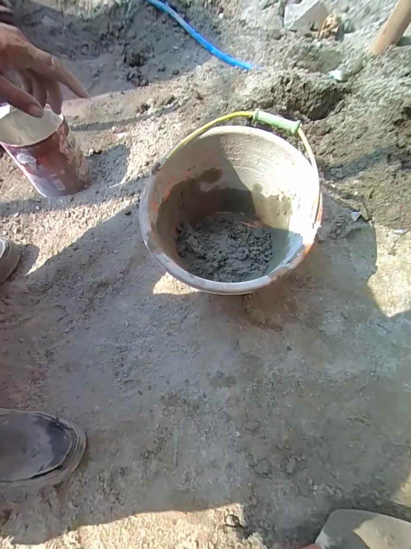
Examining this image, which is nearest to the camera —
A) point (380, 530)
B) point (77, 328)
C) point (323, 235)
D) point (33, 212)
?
point (380, 530)

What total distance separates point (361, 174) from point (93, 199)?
2.243 feet

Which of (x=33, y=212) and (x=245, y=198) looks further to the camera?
(x=33, y=212)

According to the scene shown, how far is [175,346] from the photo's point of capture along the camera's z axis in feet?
1.766

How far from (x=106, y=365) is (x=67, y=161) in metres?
0.496

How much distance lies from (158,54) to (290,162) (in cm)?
99.8

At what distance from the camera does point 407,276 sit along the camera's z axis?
1.914ft

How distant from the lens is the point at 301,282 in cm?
57.9

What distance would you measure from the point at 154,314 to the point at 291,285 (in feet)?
0.944

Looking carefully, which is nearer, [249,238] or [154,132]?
[249,238]

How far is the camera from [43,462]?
41.7cm

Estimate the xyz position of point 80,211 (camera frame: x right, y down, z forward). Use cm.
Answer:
(-31.6, -15.9, 70.2)

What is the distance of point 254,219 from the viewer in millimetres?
623

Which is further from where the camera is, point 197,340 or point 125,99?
point 125,99

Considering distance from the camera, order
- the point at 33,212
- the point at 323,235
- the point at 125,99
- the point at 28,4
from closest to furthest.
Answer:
the point at 323,235, the point at 33,212, the point at 125,99, the point at 28,4

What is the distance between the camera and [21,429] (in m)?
0.425

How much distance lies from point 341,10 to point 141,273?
1.193 meters

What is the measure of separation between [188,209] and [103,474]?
0.490 metres

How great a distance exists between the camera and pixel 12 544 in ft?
1.331

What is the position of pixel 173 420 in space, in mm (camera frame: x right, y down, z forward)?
(-55, 252, 481)

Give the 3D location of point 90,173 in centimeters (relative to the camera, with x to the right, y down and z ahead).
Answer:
(-32.0, -28.2, 77.3)

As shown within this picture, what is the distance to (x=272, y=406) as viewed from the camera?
1.609ft

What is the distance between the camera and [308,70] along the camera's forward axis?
2.650 ft
